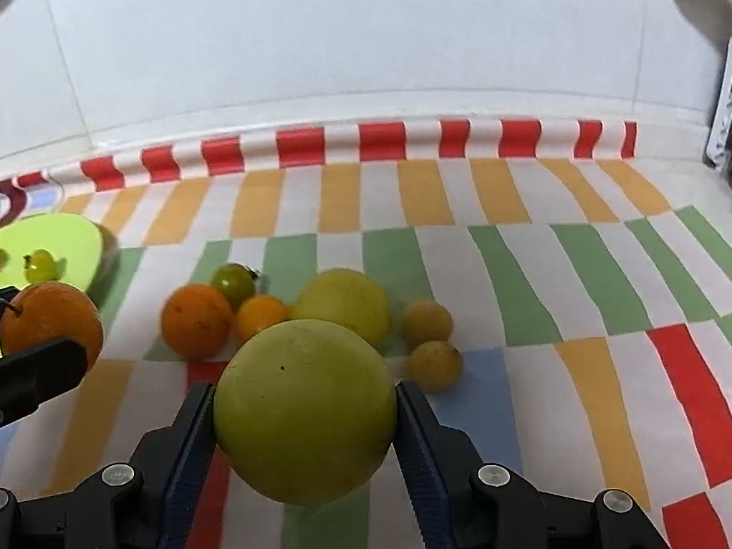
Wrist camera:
<question>relative to the striped cloth at 629,356, is the round green fruit at 304,401 left or right in the picture?</question>
<answer>left</answer>
<question>With an aperture of 96 mm, is the gripper wide enough for the round green fruit at 304,401?</question>
<answer>Yes.</answer>
<question>The striped cloth at 629,356 is the target. Does the round green fruit at 304,401 need to go farther from the camera or closer to it to reach it? Answer with one word.</question>
<answer>farther</answer>
